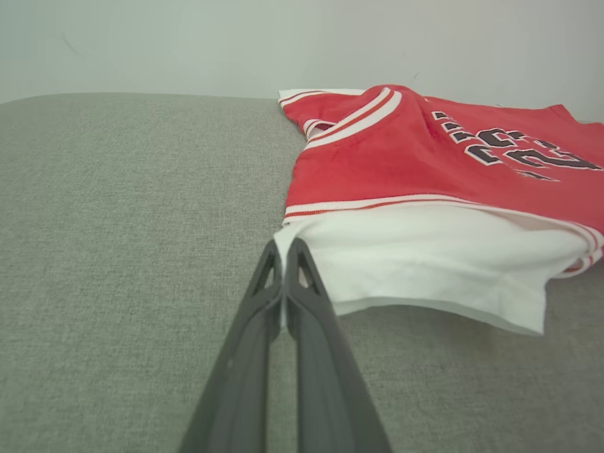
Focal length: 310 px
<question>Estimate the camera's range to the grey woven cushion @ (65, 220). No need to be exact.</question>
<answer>Around 7 inches</answer>
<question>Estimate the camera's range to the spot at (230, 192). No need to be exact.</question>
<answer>Around 8 inches</answer>
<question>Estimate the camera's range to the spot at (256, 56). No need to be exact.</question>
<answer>Around 19 inches</answer>
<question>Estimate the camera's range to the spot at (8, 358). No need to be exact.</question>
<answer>Around 5 inches</answer>
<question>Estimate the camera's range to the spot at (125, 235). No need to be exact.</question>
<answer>Around 7 inches</answer>
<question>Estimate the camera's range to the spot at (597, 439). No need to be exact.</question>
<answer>Around 5 inches</answer>
